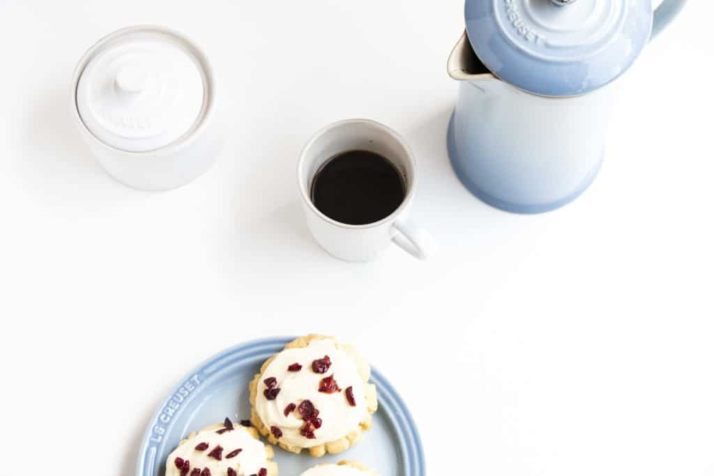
> For the log: distance between the white ceramic mug @ (370, 232) and the white ceramic canister @ (148, 108)?
It comes to 17.8 cm.
> For the log: distance between the cookie with cranberry topping @ (314, 396) and the black coffee in mug @ (358, 187)?
It comes to 15.3 cm.
> For the log: distance between point (547, 373) and point (272, 405)?
It comes to 20.0 cm.
> For the log: distance between point (142, 224) and point (65, 60)?
It comes to 14.4 cm.
